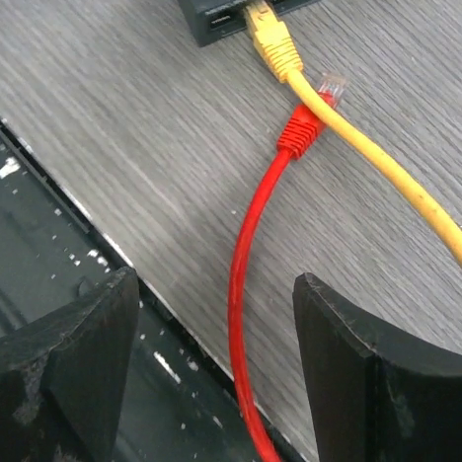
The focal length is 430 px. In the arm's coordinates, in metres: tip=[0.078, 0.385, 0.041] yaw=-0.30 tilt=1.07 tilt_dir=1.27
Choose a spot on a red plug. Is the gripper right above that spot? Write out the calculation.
Red plug: at (303, 130)
Going straight down, the gripper lands at: (216, 287)
Error right in the image: about 0.035 m
Error up in the image: about 0.062 m
Image right, in the arm's axes = (cos(yaw), sin(yaw)) = (cos(-0.30), sin(-0.30)) = (0.955, -0.296)
Image up, in the arm's axes = (-sin(yaw), cos(yaw)) = (0.296, 0.955)
Move = error right * image right + error up * image up = 0.035 * (0.955, -0.296) + 0.062 * (0.296, 0.955) = (0.052, 0.049) m
Goal = tip + move = (0.078, 0.385) + (0.052, 0.049) = (0.130, 0.434) m
Distance to move = sqrt(0.052^2 + 0.049^2) = 0.071 m
Lined up (within 0.02 m)? 0.071 >= 0.02, so no
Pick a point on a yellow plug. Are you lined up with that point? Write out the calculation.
Yellow plug: at (268, 28)
Going straight down, the gripper lands at: (216, 287)
Error right in the image: about 0.021 m
Error up in the image: about 0.104 m
Image right, in the arm's axes = (cos(yaw), sin(yaw)) = (cos(-0.30), sin(-0.30)) = (0.955, -0.296)
Image up, in the arm's axes = (-sin(yaw), cos(yaw)) = (0.296, 0.955)
Move = error right * image right + error up * image up = 0.021 * (0.955, -0.296) + 0.104 * (0.296, 0.955) = (0.051, 0.093) m
Goal = tip + move = (0.078, 0.385) + (0.051, 0.093) = (0.129, 0.478) m
Distance to move = sqrt(0.051^2 + 0.093^2) = 0.106 m
Lined up (within 0.02 m)? 0.106 >= 0.02, so no
